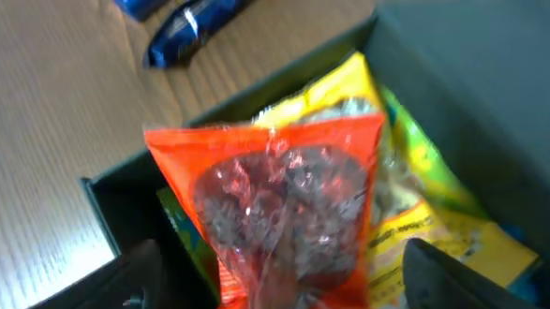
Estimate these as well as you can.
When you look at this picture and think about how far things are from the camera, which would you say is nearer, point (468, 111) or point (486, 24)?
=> It looks like point (468, 111) is nearer.
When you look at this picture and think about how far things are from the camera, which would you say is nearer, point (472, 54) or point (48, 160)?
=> It looks like point (472, 54) is nearer.
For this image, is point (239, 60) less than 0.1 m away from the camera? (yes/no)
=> No
